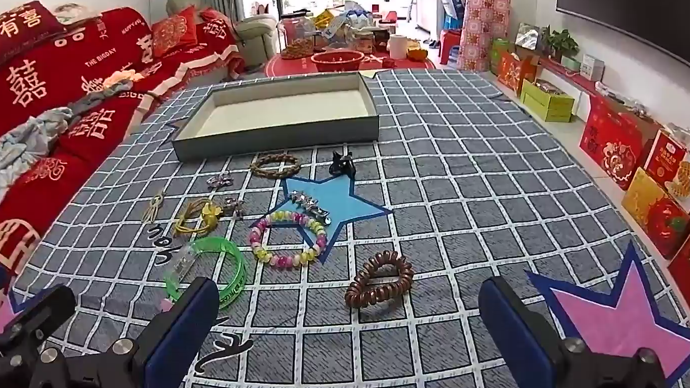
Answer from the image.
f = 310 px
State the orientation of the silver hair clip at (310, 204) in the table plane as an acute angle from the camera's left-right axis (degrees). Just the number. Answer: 50
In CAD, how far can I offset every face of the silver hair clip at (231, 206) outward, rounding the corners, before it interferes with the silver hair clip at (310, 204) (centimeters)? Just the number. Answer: 5.2
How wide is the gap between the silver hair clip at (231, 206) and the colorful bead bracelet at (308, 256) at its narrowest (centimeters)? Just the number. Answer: 3.1
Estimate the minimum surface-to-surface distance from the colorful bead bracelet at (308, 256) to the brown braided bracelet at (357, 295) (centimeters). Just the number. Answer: 4.1
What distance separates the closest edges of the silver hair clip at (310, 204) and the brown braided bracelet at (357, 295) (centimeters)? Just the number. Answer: 6.6
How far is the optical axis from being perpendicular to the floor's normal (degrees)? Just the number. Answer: 39
